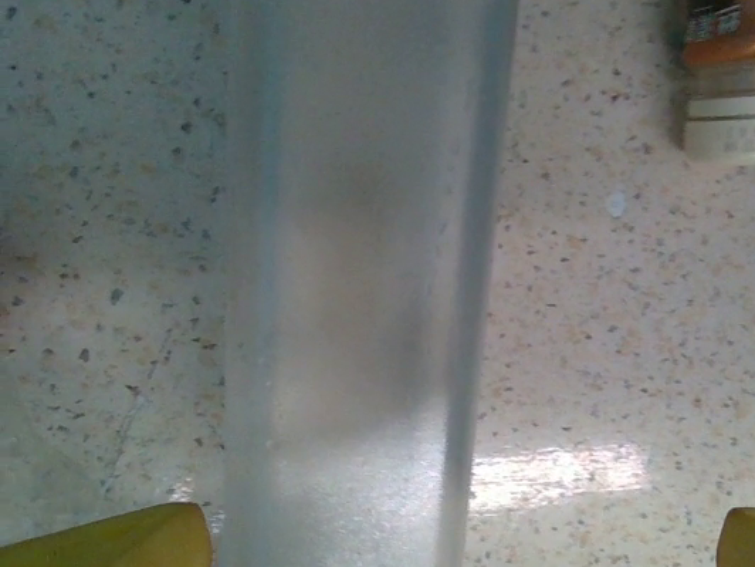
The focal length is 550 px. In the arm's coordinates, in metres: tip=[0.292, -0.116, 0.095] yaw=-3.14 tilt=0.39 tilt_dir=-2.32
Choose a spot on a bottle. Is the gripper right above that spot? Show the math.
Bottle: at (748, 41)
Going straight down, the gripper lands at: (391, 393)
Gap right in the image ≈ 0.090 m
Gap up in the image ≈ 0.098 m
Image right, in the arm's axes = (cos(yaw), sin(yaw)) = (cos(-3.14), sin(-3.14)) = (-1.000, -0.002)
Image up, in the arm's axes = (-sin(yaw), cos(yaw)) = (0.002, -1.000)
Move = gap right · image right + gap up · image up = 0.090 · (-1.000, -0.002) + 0.098 · (0.002, -1.000) = (-0.090, -0.098) m
New position = tip + move = (0.292, -0.116) + (-0.090, -0.098) = (0.202, -0.214) m
Length of the move = √((-0.090)² + (-0.098)²) = 0.133 m
Lined up (within 0.02 m)? 0.133 ≥ 0.02, so no
